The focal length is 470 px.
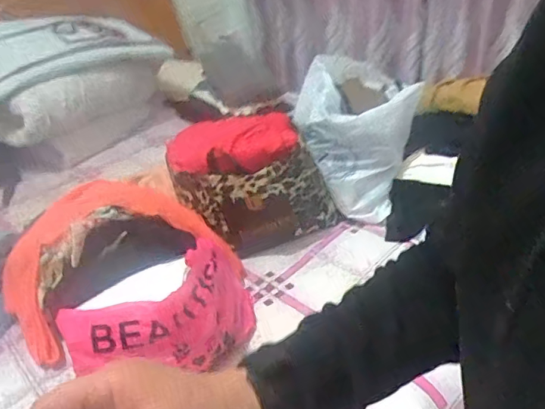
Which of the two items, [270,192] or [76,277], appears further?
[270,192]

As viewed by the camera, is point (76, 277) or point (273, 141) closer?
point (76, 277)

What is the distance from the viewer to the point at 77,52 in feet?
5.519

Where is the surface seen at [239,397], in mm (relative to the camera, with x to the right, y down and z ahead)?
(-19, 114, 281)

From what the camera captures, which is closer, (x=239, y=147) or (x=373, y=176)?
(x=239, y=147)

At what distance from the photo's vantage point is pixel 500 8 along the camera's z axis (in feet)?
7.141

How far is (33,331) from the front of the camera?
0.976 meters

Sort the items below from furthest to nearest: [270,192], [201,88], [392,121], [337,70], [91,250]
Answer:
[201,88] → [337,70] → [392,121] → [270,192] → [91,250]

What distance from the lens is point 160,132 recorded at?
2.068 meters

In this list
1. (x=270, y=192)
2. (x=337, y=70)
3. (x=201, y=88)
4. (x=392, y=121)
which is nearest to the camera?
(x=270, y=192)

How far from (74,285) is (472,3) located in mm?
2133

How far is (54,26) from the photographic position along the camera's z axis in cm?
166.3

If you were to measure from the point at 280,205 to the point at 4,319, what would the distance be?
649mm

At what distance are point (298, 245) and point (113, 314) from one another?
58.4cm

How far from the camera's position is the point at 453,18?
2403 millimetres

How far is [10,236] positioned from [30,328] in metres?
0.261

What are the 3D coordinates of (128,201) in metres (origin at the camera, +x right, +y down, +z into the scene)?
(-0.307, -0.006, 1.013)

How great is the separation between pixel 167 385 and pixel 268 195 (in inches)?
32.68

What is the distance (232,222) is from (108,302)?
1.107 feet

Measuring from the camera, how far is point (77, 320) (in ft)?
2.476

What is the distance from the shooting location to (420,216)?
4.028 ft

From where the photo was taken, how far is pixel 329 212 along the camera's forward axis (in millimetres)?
1287

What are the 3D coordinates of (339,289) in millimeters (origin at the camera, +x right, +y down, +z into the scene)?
(156, 199, 1109)
